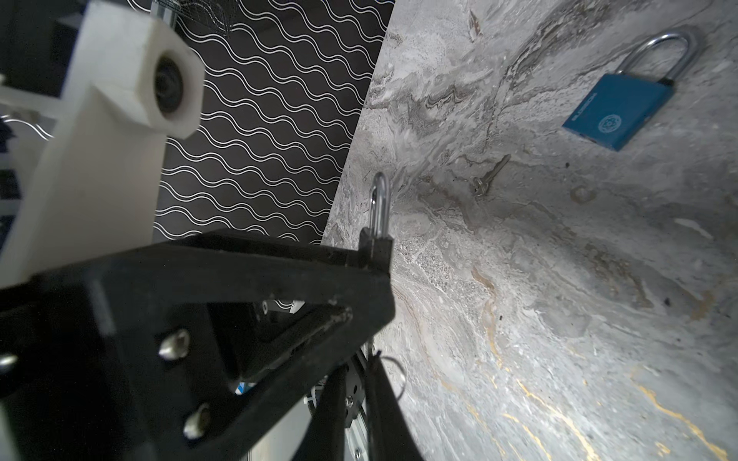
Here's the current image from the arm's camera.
**Question:** What's the left-right separation from the fingertips to the padlock, in cm?
**Answer:** right 16.0

**Question:** Along the approach vector, what's the offset from the TCP to the padlock, in cm?
**Answer:** 10.3

**Question:** From the hand camera, give the padlock's vertical offset from the gripper centerline. Answer in cm.
**Answer:** up 8.0

